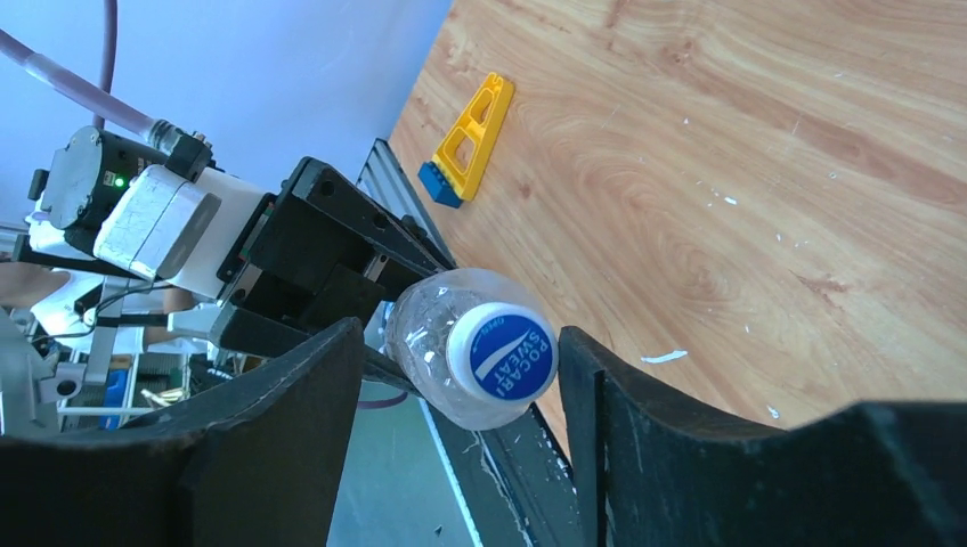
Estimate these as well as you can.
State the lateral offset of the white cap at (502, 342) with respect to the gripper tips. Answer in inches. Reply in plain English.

Relative to the jaws, the side-to-side position of the white cap at (502, 342) is 0.5 inches right.

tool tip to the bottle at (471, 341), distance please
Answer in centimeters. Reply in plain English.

The gap from the gripper tips to the bottle at (471, 341) is around 1.5 centimeters.

